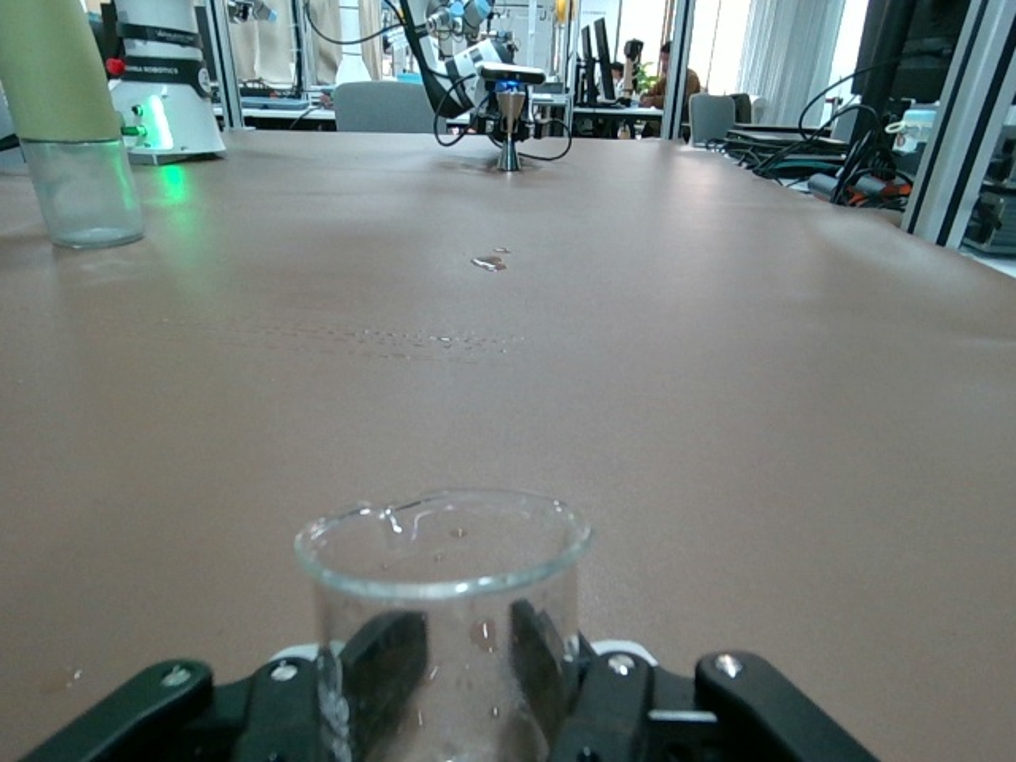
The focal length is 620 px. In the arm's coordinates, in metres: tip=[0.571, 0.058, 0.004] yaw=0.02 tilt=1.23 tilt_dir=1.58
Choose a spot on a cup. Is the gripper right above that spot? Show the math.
Cup: pixel (442, 586)
Where the gripper would land: (471, 607)
Error right in the image: about -0.005 m
Error up in the image: about -0.035 m, ignoring height (the point only appears above the landing spot because of the viewpoint)
Image right, in the arm's axes = (cos(yaw), sin(yaw)) = (cos(0.02), sin(0.02)) = (1.000, 0.020)
Image up, in the arm's axes = (-sin(yaw), cos(yaw)) = (-0.020, 1.000)
Move = error right * image right + error up * image up = -0.005 * (1.000, 0.020) + (-0.035) * (-0.020, 1.000) = (-0.004, -0.035) m
New position = tip + move = (0.571, 0.058) + (-0.004, -0.035) = (0.567, 0.023) m
Length of the move = sqrt((-0.004)^2 + (-0.035)^2) = 0.035 m
Lined up (within 0.02 m)? 0.035 >= 0.02, so no
